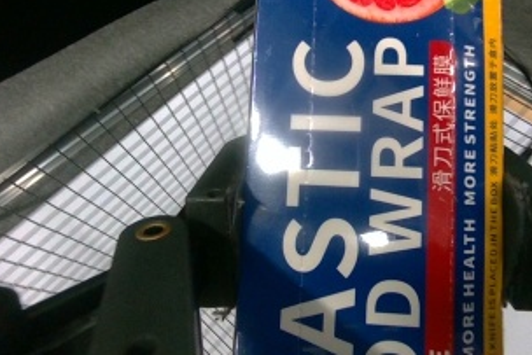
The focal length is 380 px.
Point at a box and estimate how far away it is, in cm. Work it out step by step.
Pixel: (371, 221)
Edges: (251, 145), (501, 145)
Apparent size = 501 - 251 = 250 px
True size ≈ 4.4 cm
Distance = focal length · true size / apparent size = 380 · 4.4 / 250 = 6.7 cm
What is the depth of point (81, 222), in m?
0.339
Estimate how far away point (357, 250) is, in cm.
6.5
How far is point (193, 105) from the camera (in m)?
0.400
